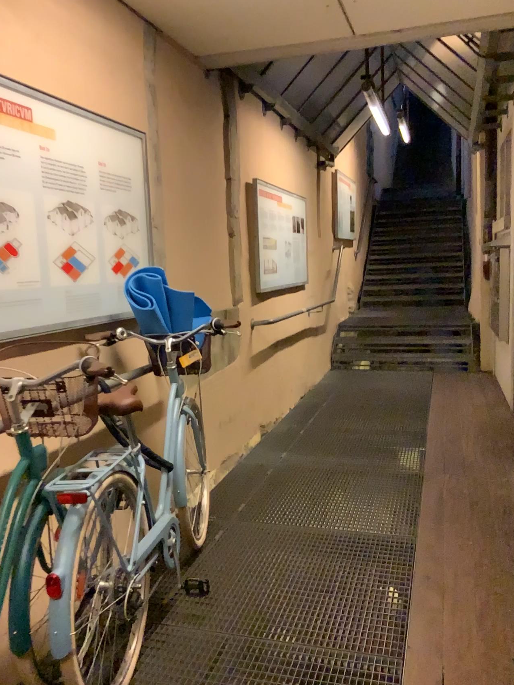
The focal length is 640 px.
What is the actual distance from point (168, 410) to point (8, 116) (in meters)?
1.26

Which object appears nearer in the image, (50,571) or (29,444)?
(50,571)

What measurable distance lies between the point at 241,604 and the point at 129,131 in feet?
7.28

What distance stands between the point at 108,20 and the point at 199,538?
243 cm

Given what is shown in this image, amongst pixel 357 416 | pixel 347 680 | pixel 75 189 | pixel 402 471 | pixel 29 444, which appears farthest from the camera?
pixel 357 416

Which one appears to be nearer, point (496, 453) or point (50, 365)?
point (50, 365)

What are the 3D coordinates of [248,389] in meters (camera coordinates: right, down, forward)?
(-0.07, 0.35, 4.77)

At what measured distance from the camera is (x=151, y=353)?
8.81 ft

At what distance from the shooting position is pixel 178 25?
132 inches

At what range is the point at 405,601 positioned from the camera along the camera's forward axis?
8.23 ft

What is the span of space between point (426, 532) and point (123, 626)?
1.62 m

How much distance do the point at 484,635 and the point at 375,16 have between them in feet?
9.62

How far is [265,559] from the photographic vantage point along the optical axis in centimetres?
289

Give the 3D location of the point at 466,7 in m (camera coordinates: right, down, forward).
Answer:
(1.05, -1.68, 3.27)

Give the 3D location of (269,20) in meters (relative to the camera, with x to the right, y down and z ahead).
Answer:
(0.06, -1.64, 3.28)

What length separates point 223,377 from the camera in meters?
4.44

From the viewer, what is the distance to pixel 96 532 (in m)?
2.03

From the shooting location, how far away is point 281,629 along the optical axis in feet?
7.73

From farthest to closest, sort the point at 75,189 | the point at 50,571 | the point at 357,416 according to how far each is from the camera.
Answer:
the point at 357,416 > the point at 75,189 > the point at 50,571

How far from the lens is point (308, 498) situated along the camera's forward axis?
141 inches

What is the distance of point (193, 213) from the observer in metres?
4.14

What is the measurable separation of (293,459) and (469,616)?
1909 millimetres

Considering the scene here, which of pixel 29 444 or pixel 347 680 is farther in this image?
pixel 347 680
